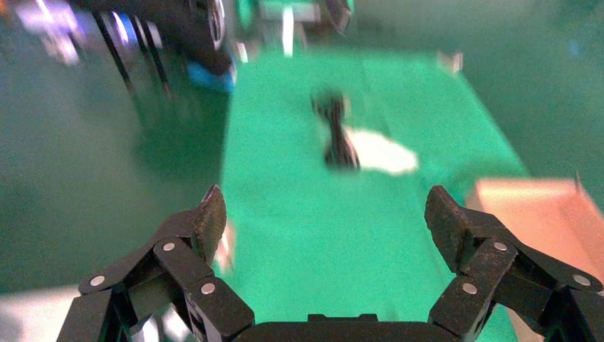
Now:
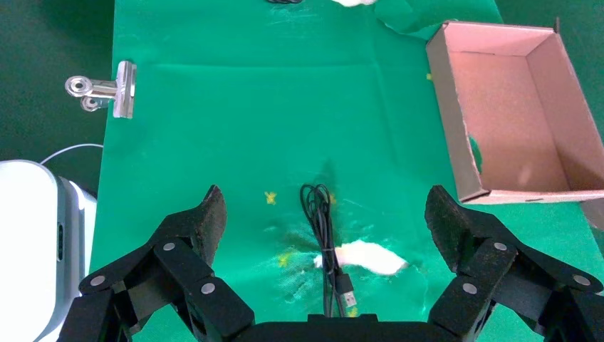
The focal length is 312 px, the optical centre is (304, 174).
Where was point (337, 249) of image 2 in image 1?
out of view
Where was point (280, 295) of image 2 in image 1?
out of view
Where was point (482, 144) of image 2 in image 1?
hidden
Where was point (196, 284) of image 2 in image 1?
on the gripper
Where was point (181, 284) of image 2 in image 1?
on the gripper
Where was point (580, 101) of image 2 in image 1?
out of view
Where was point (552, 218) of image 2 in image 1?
out of view
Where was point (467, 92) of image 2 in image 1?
hidden
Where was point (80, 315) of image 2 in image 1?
on the gripper
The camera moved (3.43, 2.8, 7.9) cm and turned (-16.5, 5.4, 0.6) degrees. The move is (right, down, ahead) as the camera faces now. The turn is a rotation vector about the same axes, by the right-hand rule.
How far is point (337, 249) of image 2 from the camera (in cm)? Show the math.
Match in image 1: out of view, so can't triangulate
Depth ~ 34.1 cm
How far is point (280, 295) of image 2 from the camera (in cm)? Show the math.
Match in image 1: out of view, so can't triangulate
Depth ~ 31.7 cm
